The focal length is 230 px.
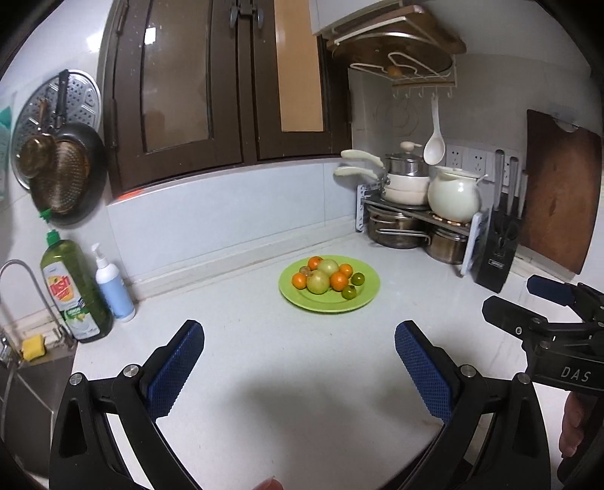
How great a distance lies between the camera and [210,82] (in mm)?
449

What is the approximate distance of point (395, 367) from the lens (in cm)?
30.5

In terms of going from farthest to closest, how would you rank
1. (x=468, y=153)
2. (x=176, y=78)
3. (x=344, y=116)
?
(x=344, y=116) → (x=468, y=153) → (x=176, y=78)

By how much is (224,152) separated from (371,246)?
50.5 cm

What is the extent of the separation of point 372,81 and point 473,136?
376mm

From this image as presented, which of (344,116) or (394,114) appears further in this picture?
(344,116)

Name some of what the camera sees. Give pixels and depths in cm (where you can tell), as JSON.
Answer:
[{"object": "cutting board", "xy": [559, 196]}, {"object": "sink", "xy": [23, 362]}, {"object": "pump bottle", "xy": [113, 287], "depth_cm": 36.7}, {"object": "green plate", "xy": [364, 298], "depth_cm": 44.0}]

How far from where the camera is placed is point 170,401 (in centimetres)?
6.6

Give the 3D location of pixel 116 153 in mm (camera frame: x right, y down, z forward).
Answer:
(-443, -248, 391)

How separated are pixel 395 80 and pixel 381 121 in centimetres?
16.3

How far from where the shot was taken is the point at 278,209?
62.7cm

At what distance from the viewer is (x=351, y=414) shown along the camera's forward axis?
24.6 centimetres

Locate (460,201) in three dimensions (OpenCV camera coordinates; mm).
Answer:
(385, -129, 449)

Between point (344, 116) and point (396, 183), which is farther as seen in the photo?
point (344, 116)

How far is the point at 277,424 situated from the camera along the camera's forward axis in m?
0.24

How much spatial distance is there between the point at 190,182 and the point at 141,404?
20.51 inches

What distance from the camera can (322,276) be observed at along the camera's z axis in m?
0.47

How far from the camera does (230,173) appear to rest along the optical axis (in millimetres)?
530
